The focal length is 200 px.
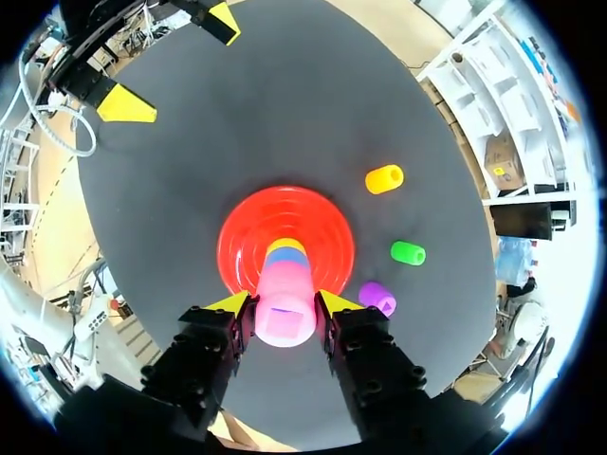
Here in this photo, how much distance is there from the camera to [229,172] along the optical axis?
0.801ft

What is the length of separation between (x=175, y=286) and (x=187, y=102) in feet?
0.901

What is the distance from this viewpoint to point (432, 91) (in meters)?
0.940

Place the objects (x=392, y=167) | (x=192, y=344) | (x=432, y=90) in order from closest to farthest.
(x=192, y=344) < (x=392, y=167) < (x=432, y=90)

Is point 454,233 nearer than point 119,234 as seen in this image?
No

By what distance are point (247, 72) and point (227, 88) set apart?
0.041 metres

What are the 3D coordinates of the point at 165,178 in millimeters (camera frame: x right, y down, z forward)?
(-177, -60, 238)

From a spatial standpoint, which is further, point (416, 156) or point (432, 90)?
point (432, 90)

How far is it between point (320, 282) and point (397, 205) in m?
0.154

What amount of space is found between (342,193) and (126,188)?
1.072ft

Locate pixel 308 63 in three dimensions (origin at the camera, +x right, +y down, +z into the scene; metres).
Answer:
(0.027, -0.249, 0.244)

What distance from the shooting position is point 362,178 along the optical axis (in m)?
0.254

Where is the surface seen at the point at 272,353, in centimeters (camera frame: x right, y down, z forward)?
(-2.8, 19.5, 25.1)

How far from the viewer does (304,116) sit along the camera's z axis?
24.7 cm

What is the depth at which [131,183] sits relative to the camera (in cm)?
23.4

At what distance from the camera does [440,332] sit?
0.875 feet

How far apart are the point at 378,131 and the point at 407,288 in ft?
0.794

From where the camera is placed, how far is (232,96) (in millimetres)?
240

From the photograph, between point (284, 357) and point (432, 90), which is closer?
point (284, 357)

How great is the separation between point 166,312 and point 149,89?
379 millimetres

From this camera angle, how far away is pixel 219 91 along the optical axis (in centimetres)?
23.8

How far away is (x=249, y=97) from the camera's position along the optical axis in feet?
0.793

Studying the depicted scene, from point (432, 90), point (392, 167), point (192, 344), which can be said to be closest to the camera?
point (192, 344)
